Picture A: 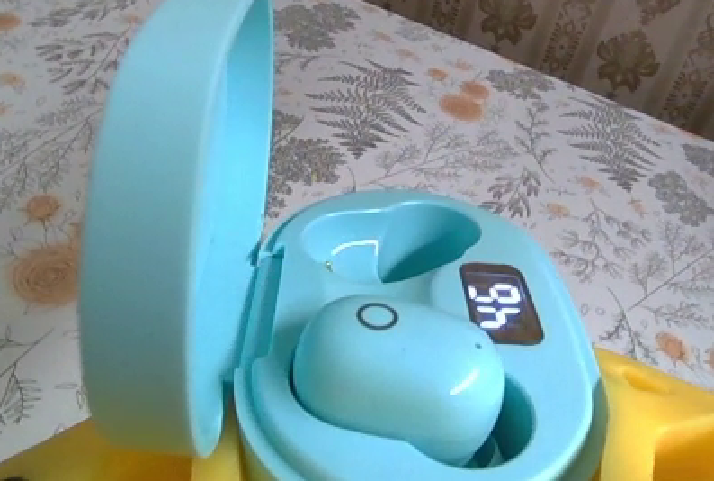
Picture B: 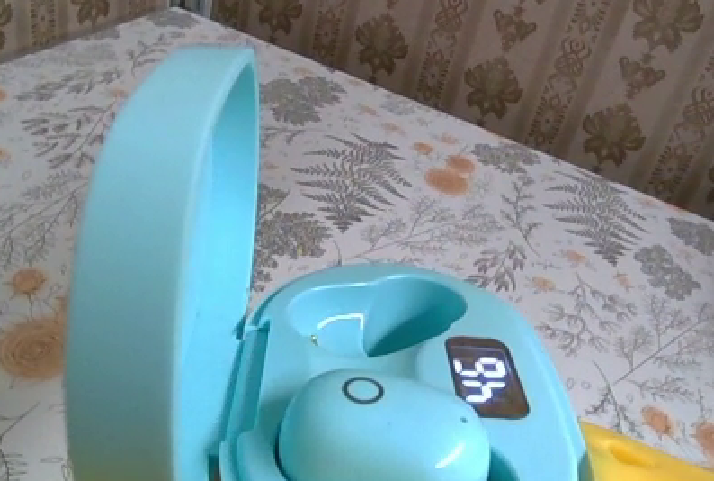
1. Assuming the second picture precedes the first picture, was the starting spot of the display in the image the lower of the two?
yes
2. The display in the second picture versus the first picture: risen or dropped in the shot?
dropped
